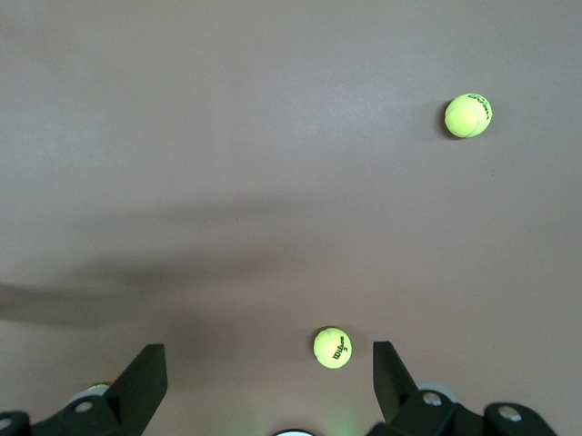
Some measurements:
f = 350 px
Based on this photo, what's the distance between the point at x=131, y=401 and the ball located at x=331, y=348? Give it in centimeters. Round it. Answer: 53
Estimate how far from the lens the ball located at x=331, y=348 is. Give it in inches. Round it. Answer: 24
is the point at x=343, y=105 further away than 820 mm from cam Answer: Nope
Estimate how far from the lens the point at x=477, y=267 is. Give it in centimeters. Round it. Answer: 63
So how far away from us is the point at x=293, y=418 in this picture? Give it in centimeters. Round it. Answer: 70
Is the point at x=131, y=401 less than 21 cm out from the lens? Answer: Yep
